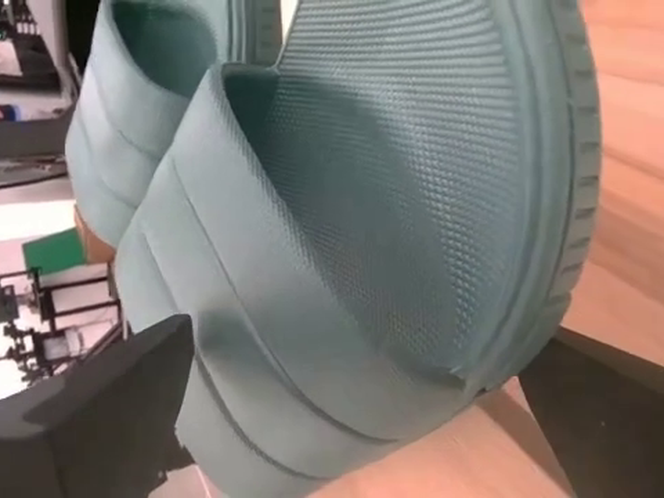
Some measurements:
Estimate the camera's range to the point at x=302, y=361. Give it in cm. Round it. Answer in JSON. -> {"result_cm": 10}
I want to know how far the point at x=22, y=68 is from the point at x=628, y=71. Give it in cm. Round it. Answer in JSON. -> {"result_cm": 510}
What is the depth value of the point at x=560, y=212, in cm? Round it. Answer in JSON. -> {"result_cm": 7}
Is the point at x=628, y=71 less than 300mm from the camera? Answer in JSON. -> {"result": true}
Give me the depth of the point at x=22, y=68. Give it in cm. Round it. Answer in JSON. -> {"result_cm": 403}
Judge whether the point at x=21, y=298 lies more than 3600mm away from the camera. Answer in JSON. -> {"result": true}
